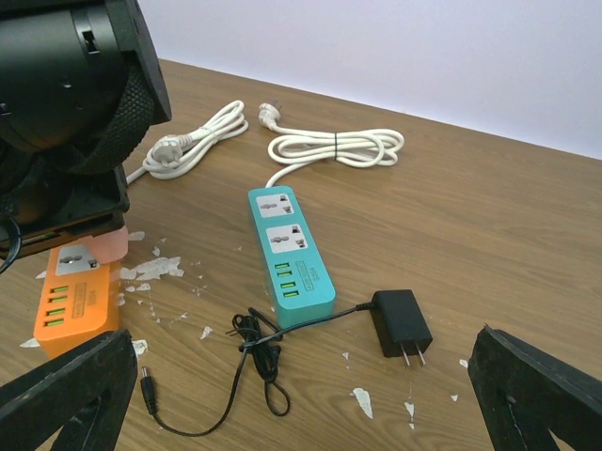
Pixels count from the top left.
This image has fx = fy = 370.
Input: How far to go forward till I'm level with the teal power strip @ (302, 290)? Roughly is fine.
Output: 177 millimetres.
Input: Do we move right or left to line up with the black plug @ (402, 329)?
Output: It's right for the black plug @ (402, 329).
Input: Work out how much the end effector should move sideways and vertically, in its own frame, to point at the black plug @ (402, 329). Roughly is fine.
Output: Move 77 millimetres right and 126 millimetres down.
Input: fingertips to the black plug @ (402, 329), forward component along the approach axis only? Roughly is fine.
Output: Approx. 150 millimetres.
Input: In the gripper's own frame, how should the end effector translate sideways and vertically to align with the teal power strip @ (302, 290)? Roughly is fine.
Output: Move 1 millimetre left and 109 millimetres down.
